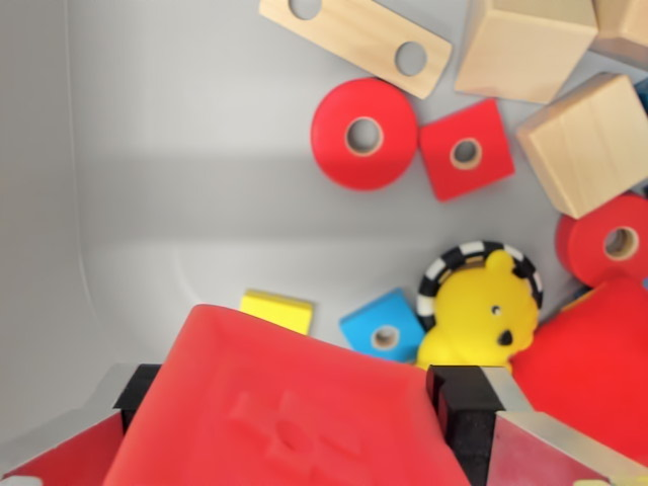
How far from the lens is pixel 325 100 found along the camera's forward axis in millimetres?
214

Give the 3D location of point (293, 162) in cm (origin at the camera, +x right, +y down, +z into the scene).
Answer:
(-1.2, -3.7, 23.5)

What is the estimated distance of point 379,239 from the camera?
0.246m

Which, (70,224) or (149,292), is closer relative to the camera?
(70,224)

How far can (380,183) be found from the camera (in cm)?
22.5

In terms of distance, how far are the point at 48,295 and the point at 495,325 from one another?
0.179 m

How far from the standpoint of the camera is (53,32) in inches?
7.58

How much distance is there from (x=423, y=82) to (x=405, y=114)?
0.019 metres

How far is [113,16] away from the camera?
207 mm

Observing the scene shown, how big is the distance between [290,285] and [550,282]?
127 millimetres

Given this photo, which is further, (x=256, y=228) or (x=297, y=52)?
(x=256, y=228)

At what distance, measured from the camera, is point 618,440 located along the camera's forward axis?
209 millimetres

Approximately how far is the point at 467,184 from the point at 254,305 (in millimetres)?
113

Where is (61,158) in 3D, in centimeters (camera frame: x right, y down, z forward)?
(-10.0, -3.4, 20.6)

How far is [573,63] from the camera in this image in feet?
0.678

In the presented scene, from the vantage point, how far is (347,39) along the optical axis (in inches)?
8.53

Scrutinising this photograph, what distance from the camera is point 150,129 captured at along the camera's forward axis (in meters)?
0.226

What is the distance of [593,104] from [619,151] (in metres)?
0.023

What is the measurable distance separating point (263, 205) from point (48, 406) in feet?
0.387

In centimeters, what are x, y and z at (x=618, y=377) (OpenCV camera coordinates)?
(12.1, 5.4, 21.1)
